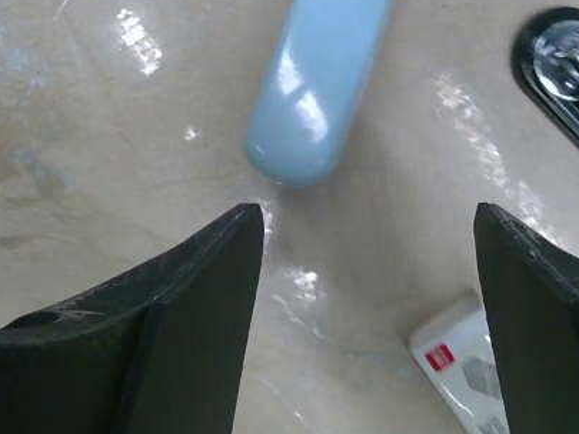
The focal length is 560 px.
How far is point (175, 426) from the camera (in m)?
0.085
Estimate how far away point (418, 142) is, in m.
0.213
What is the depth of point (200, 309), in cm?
9.7
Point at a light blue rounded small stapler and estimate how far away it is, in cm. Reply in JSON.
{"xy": [332, 17], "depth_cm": 16.5}
